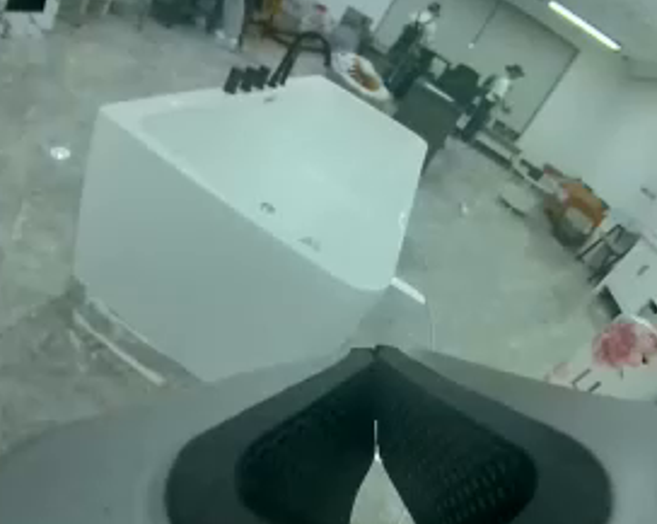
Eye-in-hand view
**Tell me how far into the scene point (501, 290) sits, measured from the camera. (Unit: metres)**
2.35 meters.

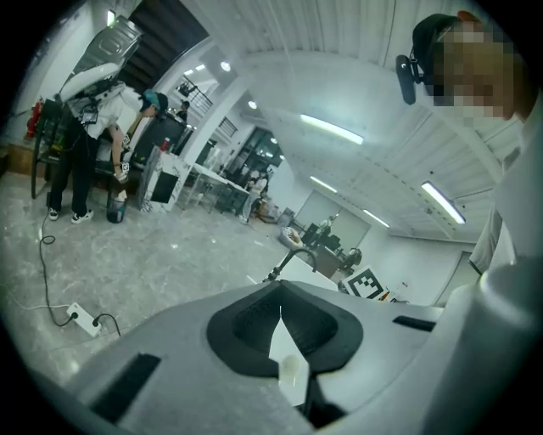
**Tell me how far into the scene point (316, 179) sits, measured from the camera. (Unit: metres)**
4.88 meters.

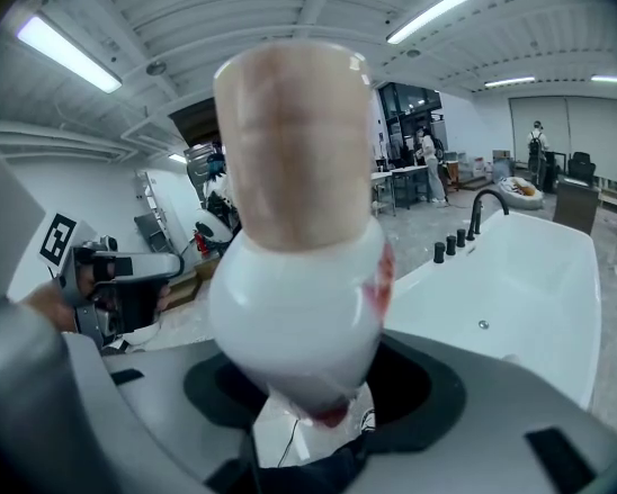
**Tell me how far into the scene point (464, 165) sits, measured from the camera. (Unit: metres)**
3.86 meters.

